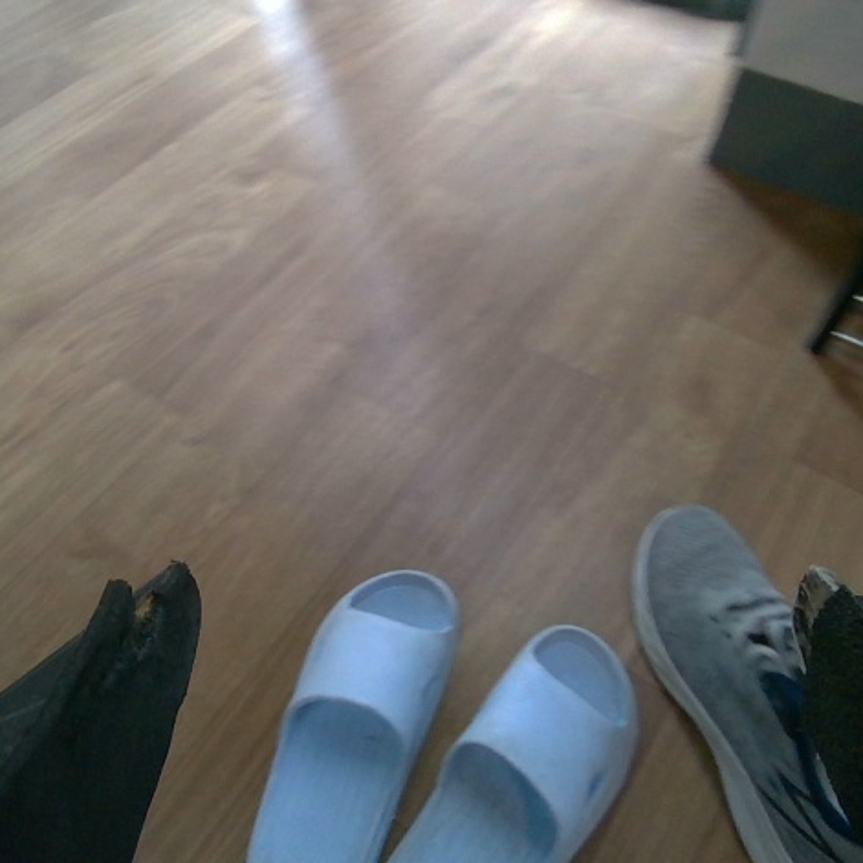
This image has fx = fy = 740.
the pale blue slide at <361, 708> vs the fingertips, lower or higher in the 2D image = lower
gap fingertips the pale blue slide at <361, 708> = 0.379 m
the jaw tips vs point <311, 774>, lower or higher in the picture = higher
